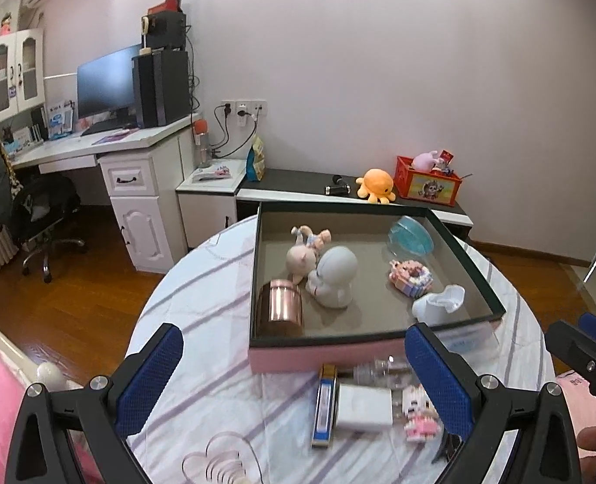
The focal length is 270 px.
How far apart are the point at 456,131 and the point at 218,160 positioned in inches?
53.83

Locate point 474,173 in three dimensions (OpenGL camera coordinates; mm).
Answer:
(1098, 430, -1367)

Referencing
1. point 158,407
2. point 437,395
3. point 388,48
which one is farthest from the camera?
point 388,48

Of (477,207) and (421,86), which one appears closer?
(421,86)

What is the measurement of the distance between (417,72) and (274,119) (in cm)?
81.4

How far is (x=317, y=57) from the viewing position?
3.636ft

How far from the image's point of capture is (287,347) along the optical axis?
211 millimetres

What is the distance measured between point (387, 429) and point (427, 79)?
1505 millimetres

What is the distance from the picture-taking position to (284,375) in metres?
0.232

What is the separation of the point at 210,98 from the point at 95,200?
1.300 m

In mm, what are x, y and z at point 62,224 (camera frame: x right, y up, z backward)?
(-1626, 131, -1316)

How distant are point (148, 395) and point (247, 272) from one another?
27.5cm

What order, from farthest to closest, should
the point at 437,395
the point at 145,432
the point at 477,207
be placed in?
the point at 477,207 → the point at 145,432 → the point at 437,395

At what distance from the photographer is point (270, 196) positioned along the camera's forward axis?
1177 mm

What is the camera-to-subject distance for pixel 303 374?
0.234 m

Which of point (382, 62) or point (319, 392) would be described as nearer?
point (319, 392)

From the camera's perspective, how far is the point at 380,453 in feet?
0.552

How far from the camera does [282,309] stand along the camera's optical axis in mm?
245

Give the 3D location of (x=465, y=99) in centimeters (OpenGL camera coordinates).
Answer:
(93.8, 79.8, -112.6)

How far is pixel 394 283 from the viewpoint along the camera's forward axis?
0.333m

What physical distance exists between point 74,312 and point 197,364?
132.8cm

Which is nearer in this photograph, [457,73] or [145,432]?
[145,432]

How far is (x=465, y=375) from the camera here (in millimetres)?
66
